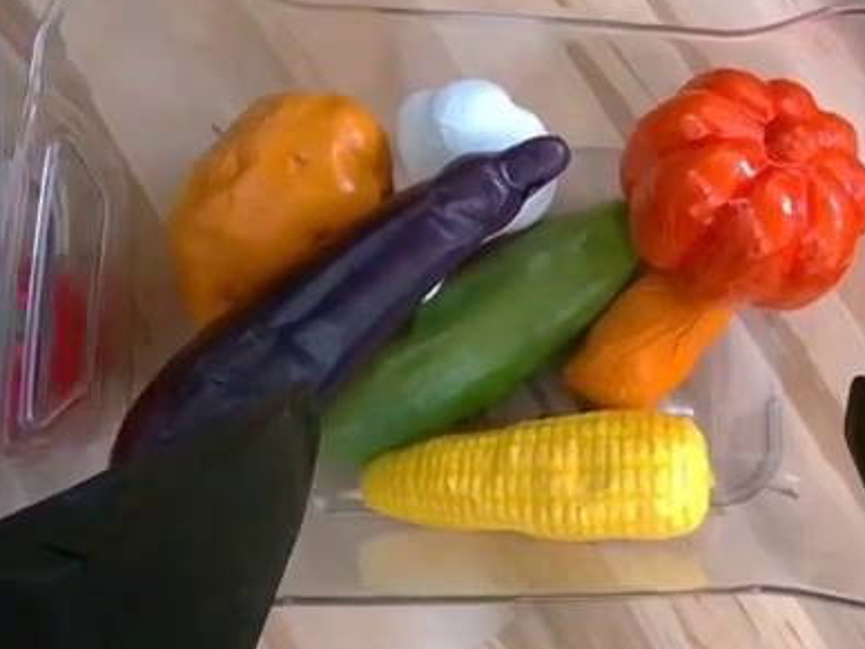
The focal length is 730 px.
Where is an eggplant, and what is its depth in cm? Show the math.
Pixel: (295, 340)
Edges: (310, 263), (372, 353)
Size in pixels = √((372 − 310)² + (353 − 263)²) = 109 px
Physical size ≈ 3.1 cm
Distance = focal length × physical size / size in pixels = 730 × 3.1 / 109 = 20.8 cm
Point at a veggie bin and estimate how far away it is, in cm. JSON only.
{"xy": [170, 41], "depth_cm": 29.0}
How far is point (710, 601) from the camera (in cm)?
28.5
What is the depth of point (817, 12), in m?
0.327
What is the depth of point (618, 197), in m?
0.303
